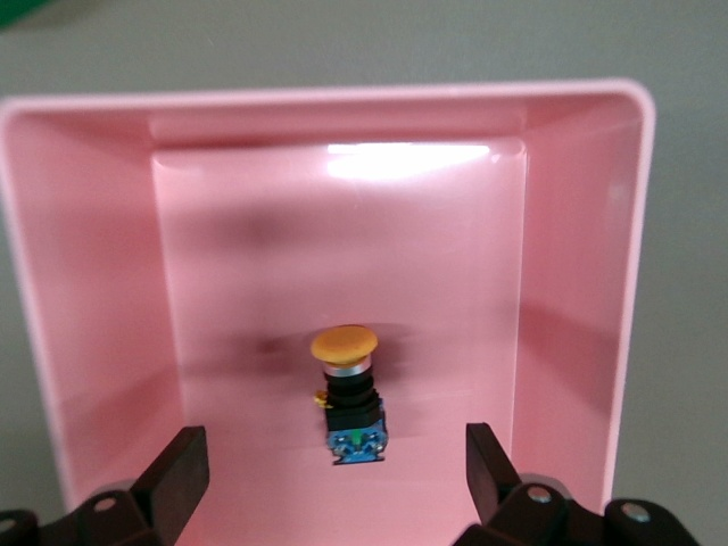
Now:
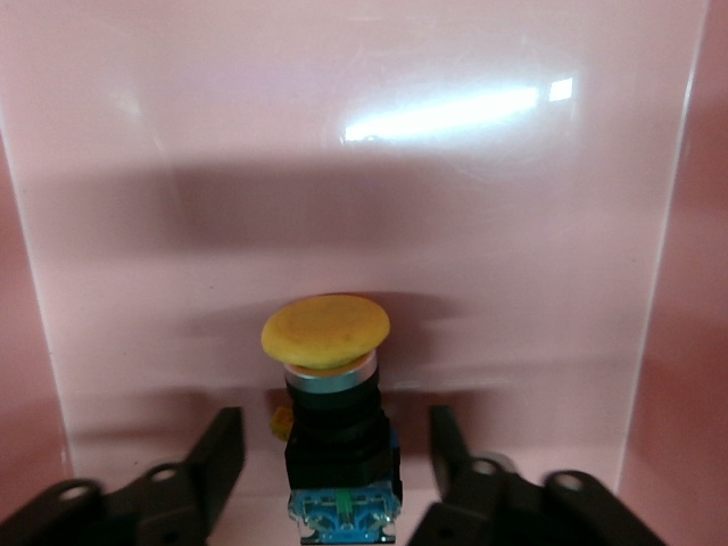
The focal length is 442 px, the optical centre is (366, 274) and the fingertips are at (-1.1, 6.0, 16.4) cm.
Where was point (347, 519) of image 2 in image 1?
[358, 448]
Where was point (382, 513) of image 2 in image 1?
[377, 443]
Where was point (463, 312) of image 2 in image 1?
[417, 332]
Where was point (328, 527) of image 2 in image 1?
[348, 453]
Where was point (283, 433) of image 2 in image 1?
[323, 402]
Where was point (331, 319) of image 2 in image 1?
[347, 338]
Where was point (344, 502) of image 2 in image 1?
[356, 438]
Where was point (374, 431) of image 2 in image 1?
[371, 397]
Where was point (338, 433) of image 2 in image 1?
[352, 398]
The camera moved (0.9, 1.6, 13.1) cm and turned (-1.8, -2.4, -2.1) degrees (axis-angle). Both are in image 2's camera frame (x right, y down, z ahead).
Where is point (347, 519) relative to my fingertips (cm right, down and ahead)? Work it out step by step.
Same point in image 1: (358, 448)
Lens distortion: small
Corrected for the turn = (358, 448) rotated by (1.8, 2.4, 2.1) degrees = (370, 432)
Disparity in y = 432 − 519 = -87 px
Pixels from centre = 432 − 274 = 158 px
Depth = (focal length × move down − pixels from centre × move ahead) / disparity = (442 × 1.6 − 158 × 13.1) / (-87) = (707.2 − 2069.8) / (-87) = -1362.6 / (-87) = 15.7 cm
Right of the camera = (x − centre x) × depth / focal length = (347 − 366) × 15.7 / 442 = -0.7 cm
Down from the camera = (y − centre y) × depth / focal length = (519 − 274) × 15.7 / 442 = 8.7 cm
Offset = (right, down, depth) − fingertips = (-0.7, 8.7, 15.7) − (-1.1, 6.0, 16.4) = (0.4, 2.7, -0.7) cm
Between the fingers? no
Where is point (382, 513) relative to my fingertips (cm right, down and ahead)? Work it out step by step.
Same point in image 1: (377, 443)
Lens distortion: small
Corrected for the turn = (377, 443) rotated by (1.8, 2.4, 2.1) degrees = (389, 428)
Disparity in y = 428 − 513 = -85 px
Pixels from centre = 428 − 274 = 154 px
Depth = (focal length × move down − pixels from centre × move ahead) / disparity = (442 × 1.6 − 154 × 13.1) / (-85) = (707.2 − 2017.4) / (-85) = -1310.2 / (-85) = 15.4 cm
Right of the camera = (x − centre x) × depth / focal length = (382 − 366) × 15.4 / 442 = 0.6 cm
Down from the camera = (y − centre y) × depth / focal length = (513 − 274) × 15.4 / 442 = 8.3 cm
Offset = (right, down, depth) − fingertips = (0.6, 8.3, 15.4) − (-1.1, 6.0, 16.4) = (1.7, 2.3, -1.0) cm
Between the fingers? no
